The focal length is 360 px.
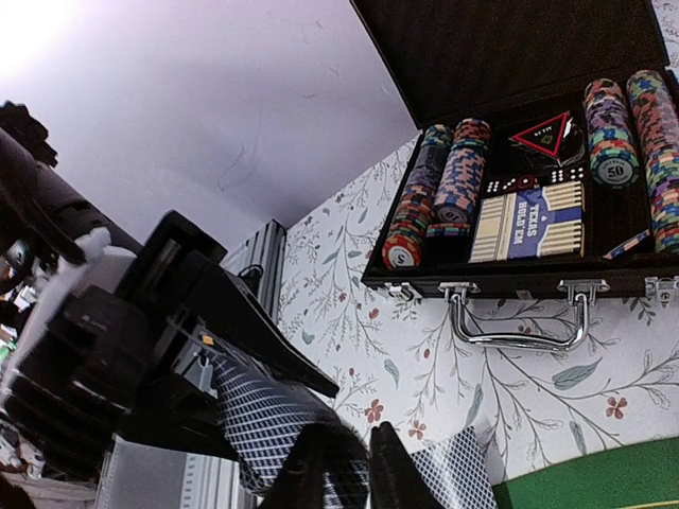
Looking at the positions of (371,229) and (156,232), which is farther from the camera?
(371,229)

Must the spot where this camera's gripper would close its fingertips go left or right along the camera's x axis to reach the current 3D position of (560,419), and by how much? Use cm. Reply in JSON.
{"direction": "right", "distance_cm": 13.1}

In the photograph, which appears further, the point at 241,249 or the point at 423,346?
the point at 241,249

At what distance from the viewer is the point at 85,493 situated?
0.613 m

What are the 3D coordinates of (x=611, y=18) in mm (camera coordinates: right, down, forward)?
(241, -209, 212)

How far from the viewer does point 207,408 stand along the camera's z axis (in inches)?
6.49

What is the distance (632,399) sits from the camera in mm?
149

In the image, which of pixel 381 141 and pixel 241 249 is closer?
pixel 381 141

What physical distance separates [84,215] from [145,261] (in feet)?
0.177

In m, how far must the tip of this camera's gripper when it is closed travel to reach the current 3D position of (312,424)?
0.010

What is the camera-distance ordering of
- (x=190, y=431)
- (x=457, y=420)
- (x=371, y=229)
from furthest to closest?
(x=371, y=229), (x=457, y=420), (x=190, y=431)

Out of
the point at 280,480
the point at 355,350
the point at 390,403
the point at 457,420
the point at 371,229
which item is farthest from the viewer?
the point at 371,229

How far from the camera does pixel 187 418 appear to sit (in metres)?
0.132

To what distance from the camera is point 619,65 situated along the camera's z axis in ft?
0.768

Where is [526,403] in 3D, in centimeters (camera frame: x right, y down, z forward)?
(11.8, 9.7, 19.7)

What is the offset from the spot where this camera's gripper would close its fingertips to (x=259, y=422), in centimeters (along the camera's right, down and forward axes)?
(-2.8, 0.3, 1.2)

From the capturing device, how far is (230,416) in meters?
0.117

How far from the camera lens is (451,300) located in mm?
264

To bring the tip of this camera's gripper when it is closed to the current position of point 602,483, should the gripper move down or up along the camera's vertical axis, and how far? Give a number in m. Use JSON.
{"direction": "down", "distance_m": 0.074}

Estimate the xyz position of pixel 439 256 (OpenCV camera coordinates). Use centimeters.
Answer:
(8.3, 0.3, 29.8)

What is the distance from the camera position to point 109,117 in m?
0.501

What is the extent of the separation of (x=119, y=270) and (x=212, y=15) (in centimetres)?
45.9

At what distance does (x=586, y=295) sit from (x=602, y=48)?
9.42 inches

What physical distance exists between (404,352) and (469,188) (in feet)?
0.497

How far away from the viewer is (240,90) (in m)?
0.496

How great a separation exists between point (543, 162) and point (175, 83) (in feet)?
1.683

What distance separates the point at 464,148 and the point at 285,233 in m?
0.356
